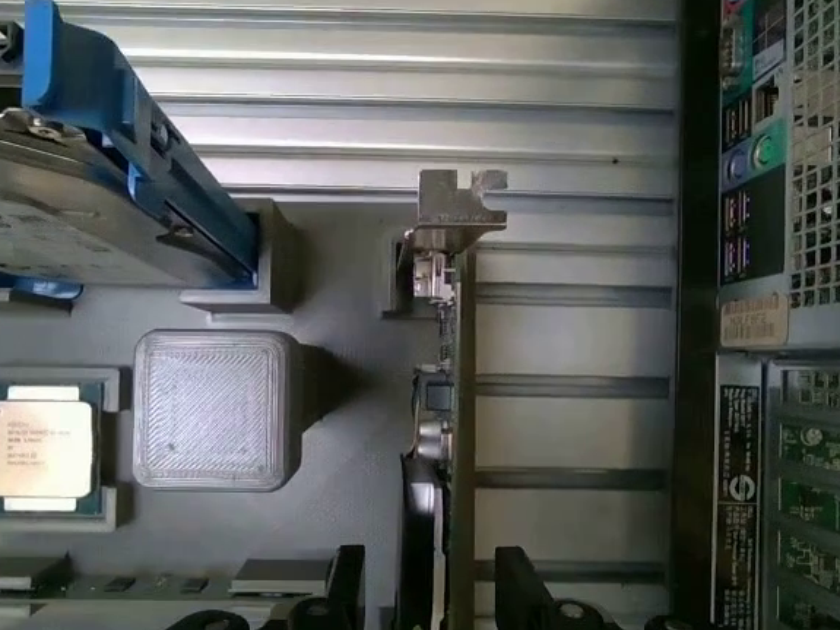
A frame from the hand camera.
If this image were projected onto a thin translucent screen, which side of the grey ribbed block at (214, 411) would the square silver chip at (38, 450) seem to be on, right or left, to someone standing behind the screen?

Right.

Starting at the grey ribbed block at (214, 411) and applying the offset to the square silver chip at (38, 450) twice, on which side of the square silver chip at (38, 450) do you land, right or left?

Left.

